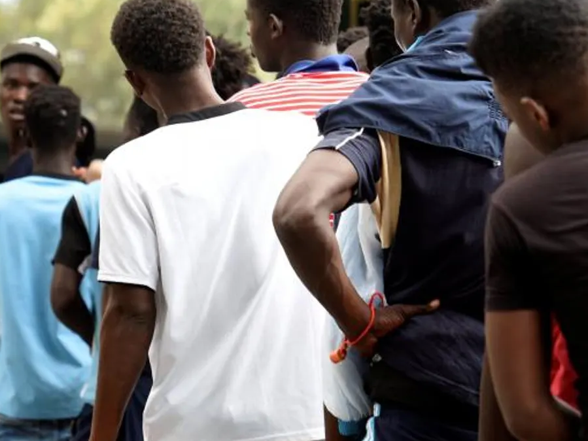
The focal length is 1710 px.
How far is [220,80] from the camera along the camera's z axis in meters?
6.70

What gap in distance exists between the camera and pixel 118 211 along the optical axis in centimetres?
448

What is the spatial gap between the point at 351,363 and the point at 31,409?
3.20 meters

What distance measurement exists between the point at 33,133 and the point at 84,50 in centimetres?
3588

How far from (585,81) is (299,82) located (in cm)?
215

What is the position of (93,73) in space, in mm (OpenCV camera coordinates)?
(-5080, -3730, 43301)

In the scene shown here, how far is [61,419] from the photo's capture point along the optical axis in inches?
282

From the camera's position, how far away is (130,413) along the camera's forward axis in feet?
19.3

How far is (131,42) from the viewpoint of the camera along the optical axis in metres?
4.68

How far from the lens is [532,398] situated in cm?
288

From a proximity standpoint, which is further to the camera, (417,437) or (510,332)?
(417,437)

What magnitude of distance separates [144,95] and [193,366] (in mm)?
788

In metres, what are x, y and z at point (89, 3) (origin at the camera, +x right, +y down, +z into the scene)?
(-5.12, -5.43, 42.61)

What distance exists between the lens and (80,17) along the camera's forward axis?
4229cm

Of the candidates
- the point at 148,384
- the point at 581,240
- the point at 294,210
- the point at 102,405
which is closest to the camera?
the point at 581,240

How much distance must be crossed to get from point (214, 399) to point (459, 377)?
85cm

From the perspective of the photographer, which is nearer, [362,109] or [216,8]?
[362,109]

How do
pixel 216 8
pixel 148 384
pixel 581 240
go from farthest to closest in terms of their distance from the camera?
1. pixel 216 8
2. pixel 148 384
3. pixel 581 240

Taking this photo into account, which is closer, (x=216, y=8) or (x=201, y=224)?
(x=201, y=224)

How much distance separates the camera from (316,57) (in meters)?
5.07

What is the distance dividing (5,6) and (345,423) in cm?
3947

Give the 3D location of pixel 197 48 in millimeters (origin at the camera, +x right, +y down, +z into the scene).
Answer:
(-264, -472, 4699)

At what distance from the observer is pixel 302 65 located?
16.4ft
